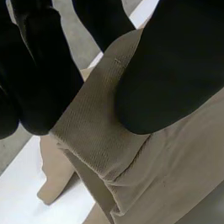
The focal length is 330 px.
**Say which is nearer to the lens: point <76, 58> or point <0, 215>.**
Should be point <0, 215>.

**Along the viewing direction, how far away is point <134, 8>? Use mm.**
Estimated at 766 mm.

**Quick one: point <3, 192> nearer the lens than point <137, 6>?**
Yes.

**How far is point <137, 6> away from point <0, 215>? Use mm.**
Approximately 532 mm.

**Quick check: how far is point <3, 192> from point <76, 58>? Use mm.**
It comes to 319 mm.

